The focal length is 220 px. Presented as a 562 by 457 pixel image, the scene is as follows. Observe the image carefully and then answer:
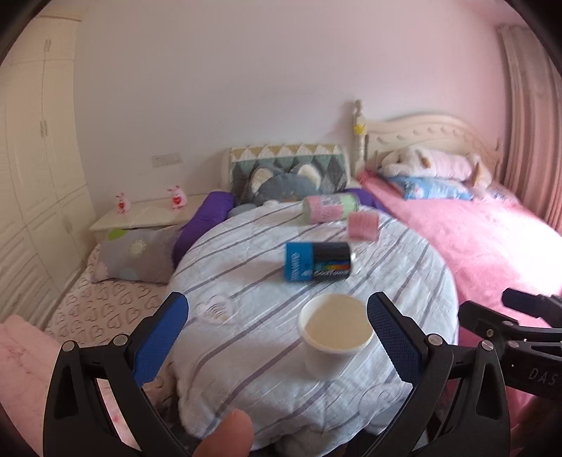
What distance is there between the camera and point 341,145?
1.28 metres

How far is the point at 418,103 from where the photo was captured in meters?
1.11

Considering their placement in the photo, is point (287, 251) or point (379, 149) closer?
point (287, 251)

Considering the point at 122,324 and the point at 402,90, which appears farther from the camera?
the point at 402,90

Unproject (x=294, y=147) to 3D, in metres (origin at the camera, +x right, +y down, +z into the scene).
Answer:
(0.111, -0.507, 1.238)

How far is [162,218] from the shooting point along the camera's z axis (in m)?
1.21

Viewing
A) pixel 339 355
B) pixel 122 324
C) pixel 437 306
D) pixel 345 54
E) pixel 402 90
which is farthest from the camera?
pixel 402 90

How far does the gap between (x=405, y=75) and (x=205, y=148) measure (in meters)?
1.50

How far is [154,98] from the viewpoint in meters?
1.12

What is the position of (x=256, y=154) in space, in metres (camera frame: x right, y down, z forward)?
(-0.116, -0.452, 1.209)

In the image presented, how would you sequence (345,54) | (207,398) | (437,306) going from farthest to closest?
(345,54)
(437,306)
(207,398)

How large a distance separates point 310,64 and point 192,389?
5.046 ft

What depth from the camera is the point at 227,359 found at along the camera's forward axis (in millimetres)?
236

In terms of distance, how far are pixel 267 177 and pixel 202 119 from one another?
63.2 centimetres

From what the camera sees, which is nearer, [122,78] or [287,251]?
[287,251]

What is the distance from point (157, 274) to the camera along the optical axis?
0.95 metres

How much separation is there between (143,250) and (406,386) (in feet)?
3.87

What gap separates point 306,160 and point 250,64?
72.7 centimetres

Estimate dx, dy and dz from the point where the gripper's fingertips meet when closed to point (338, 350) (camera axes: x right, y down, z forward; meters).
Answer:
(0.052, 0.064, 0.025)

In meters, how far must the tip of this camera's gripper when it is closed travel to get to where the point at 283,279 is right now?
0.24

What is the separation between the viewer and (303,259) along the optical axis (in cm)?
33.2

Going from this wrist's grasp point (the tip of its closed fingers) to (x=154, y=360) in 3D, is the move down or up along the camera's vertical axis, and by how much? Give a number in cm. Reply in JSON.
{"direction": "down", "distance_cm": 2.0}

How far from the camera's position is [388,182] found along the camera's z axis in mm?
1220

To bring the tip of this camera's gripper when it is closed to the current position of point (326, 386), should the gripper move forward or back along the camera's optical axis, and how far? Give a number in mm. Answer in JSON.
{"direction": "forward", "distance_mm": 67}

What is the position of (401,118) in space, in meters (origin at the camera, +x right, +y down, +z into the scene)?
(0.861, -0.773, 1.160)

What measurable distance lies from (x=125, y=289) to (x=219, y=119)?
3.779ft

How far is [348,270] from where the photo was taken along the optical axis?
0.33m
